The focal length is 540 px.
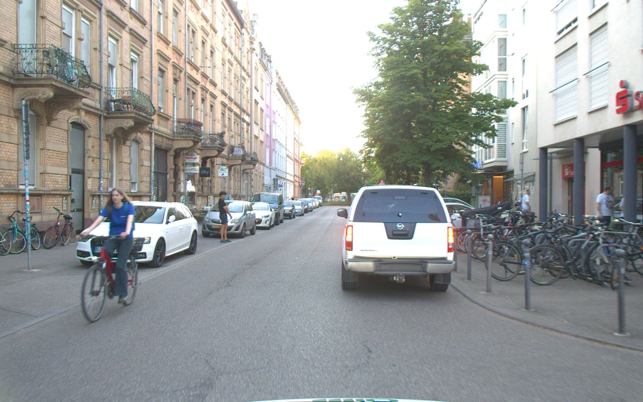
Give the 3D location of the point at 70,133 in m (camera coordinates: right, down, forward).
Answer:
(-8.36, -2.00, 17.66)

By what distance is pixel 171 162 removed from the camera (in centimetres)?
2802

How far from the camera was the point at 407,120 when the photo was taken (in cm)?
3050

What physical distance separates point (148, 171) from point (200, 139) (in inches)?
205

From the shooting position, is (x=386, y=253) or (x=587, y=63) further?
(x=587, y=63)

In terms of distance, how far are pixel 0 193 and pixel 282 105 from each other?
6747cm

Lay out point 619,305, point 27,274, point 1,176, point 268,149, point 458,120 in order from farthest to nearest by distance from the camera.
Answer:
1. point 268,149
2. point 458,120
3. point 1,176
4. point 27,274
5. point 619,305

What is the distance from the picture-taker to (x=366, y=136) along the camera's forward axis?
27.0 meters

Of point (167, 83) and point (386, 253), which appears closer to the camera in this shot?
point (386, 253)

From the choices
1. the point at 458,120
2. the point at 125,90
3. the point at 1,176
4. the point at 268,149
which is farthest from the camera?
the point at 268,149

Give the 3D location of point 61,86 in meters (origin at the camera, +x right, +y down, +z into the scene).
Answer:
(-7.21, -2.88, 14.72)

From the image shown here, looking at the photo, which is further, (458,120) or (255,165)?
(255,165)

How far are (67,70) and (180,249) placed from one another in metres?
5.96

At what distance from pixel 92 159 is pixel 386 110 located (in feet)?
54.2

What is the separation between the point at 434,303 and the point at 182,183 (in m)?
24.0

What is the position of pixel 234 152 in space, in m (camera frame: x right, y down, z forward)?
(-7.11, -3.30, 41.68)

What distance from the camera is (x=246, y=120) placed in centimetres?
5035

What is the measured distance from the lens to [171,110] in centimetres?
2793

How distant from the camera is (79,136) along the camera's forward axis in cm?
1844

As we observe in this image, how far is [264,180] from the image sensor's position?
61.0m

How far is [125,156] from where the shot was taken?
72.2ft

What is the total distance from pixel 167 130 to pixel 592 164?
2011 centimetres

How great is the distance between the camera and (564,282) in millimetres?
9490
